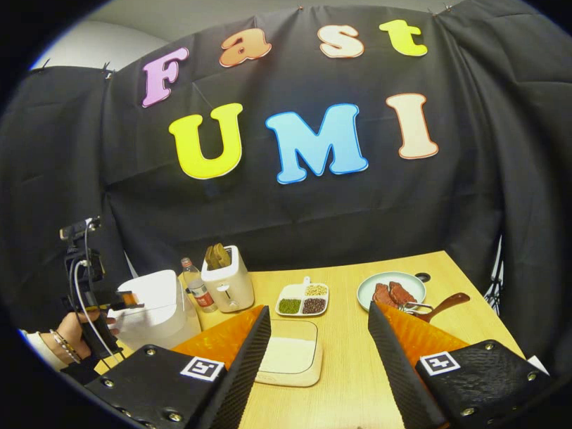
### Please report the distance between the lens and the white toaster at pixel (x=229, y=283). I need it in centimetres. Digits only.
60.8

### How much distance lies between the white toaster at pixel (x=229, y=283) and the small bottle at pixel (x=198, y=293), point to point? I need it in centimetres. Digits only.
12.3

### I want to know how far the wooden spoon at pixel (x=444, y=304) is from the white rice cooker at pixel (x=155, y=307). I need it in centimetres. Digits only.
62.5

